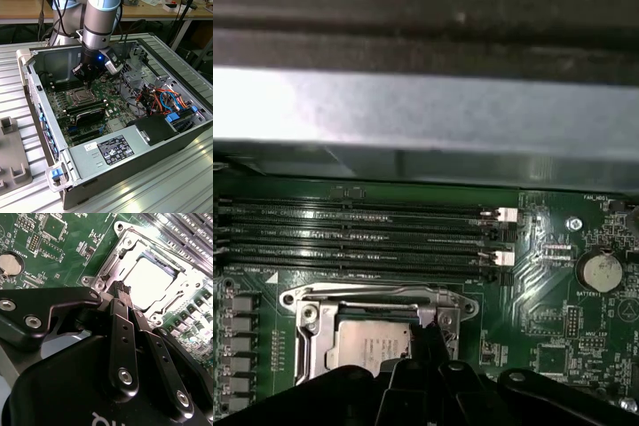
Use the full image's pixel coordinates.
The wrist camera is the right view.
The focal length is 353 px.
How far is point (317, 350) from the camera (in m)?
0.176
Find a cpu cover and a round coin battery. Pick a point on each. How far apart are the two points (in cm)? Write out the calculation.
Cpu cover: at (381, 307), depth ≈ 17.9 cm
Round coin battery: at (604, 271), depth ≈ 17.7 cm
Gap in the image plane ≈ 11.4 cm
Depth gap = 17.9 - 17.7 = 0.2 cm
Straight-line distance = √(gap in the image plane² + depth gap²) = √(11.4² + 0.2²) = 11.4 cm
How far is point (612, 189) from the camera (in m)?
0.169
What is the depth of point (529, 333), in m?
0.183
